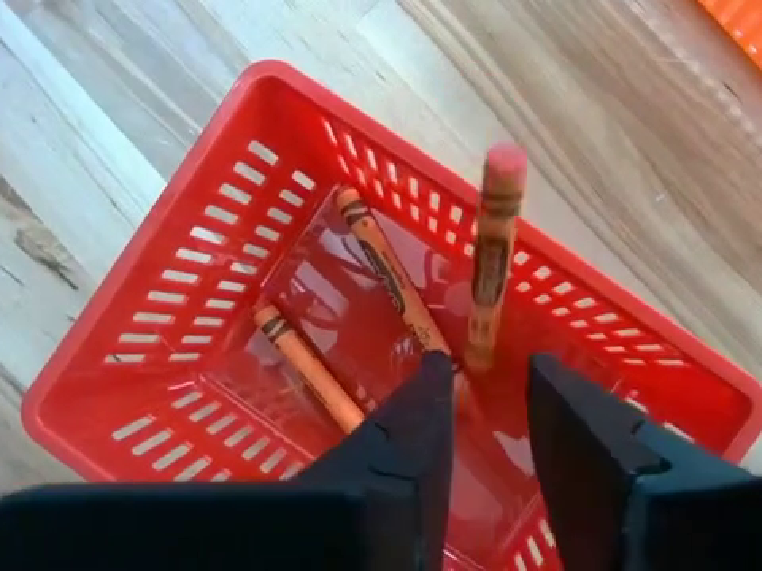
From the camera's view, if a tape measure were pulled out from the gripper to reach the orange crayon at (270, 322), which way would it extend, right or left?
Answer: Left.
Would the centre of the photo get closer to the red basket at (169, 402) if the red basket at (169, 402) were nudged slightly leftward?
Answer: No.
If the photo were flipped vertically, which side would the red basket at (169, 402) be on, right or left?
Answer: Left.
